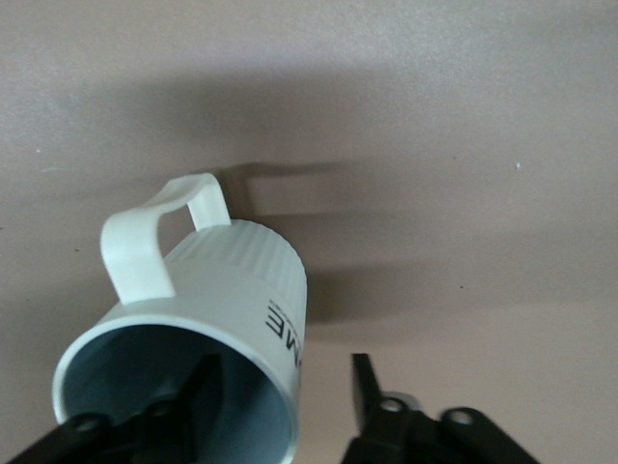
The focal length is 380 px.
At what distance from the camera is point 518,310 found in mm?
211

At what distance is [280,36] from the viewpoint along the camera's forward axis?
0.167m

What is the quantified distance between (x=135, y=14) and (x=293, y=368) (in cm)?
16.7

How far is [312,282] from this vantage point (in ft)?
0.695

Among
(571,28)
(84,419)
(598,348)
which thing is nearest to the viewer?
(84,419)

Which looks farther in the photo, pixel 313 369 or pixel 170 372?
pixel 313 369

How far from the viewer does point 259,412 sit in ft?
0.513

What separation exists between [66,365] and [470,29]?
0.665 feet

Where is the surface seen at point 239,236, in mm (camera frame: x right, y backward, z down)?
(-34, -179, 1)

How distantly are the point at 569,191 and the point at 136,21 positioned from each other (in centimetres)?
22.2

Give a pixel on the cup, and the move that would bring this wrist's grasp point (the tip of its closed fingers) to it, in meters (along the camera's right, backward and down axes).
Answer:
(232, 280), offset (-0.019, 0.023, -0.042)

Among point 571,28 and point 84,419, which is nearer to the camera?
point 84,419

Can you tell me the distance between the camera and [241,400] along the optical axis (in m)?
0.167

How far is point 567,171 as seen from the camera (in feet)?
0.596

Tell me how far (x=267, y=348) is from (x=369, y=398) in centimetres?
3.7

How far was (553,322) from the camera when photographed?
0.212 m

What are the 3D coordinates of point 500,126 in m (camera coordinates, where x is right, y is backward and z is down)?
(0.090, -0.176, -0.051)

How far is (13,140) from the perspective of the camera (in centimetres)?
19.0
